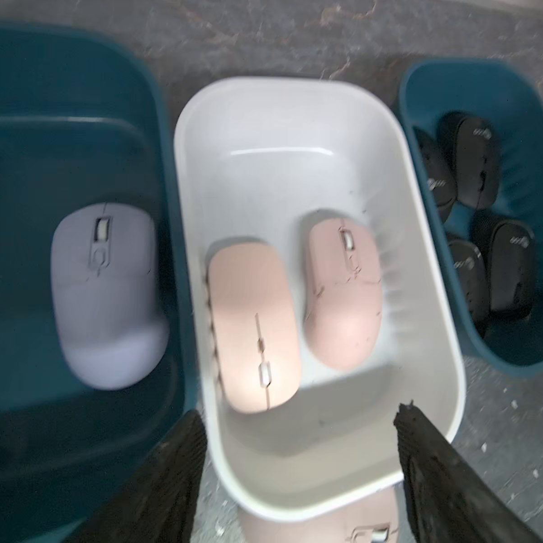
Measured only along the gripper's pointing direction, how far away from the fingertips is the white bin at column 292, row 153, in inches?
8.3
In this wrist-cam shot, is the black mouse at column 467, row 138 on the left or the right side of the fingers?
right
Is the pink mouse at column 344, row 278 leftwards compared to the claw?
No.
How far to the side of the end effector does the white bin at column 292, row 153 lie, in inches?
left by 0.3
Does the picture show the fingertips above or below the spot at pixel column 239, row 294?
Below.
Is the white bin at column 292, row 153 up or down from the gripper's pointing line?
up
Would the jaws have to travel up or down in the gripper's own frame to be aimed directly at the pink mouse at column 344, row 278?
down
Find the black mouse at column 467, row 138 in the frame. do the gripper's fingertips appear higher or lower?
Lower.
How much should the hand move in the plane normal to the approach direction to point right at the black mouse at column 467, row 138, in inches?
right by 6.3 and up by 2.0
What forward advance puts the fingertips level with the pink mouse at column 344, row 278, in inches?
5.0
